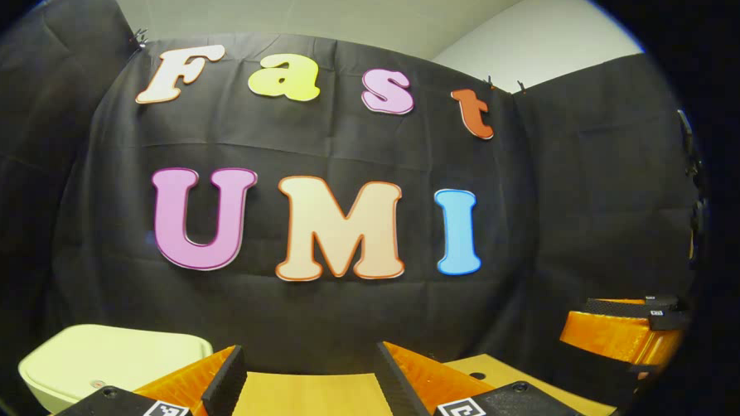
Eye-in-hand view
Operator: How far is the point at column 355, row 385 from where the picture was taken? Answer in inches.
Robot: 21.5 inches
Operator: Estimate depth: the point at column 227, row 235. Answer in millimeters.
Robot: 597 millimeters
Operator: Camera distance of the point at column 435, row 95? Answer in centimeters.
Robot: 88.7 centimeters
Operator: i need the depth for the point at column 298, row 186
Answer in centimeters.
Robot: 67.2 centimeters
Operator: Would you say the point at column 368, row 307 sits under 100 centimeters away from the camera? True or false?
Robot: True
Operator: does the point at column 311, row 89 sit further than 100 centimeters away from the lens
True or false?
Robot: False
